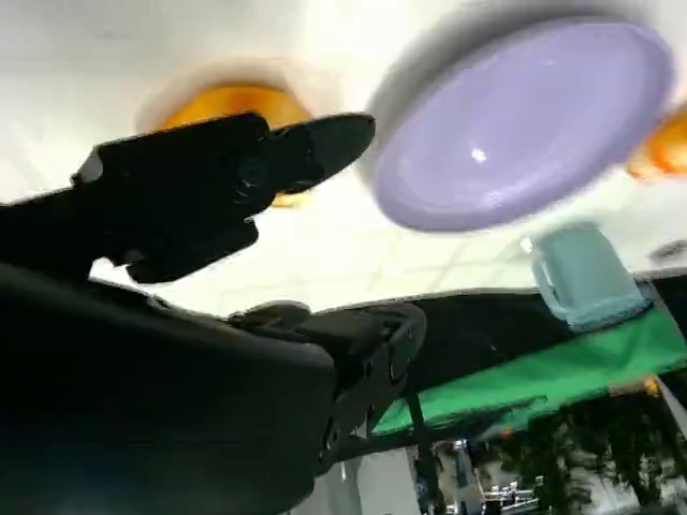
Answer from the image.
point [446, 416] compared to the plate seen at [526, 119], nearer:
plate seen at [526, 119]
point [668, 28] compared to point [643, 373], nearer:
point [668, 28]
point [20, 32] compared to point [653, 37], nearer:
point [20, 32]
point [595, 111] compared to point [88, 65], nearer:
point [88, 65]
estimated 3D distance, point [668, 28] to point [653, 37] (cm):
4.5
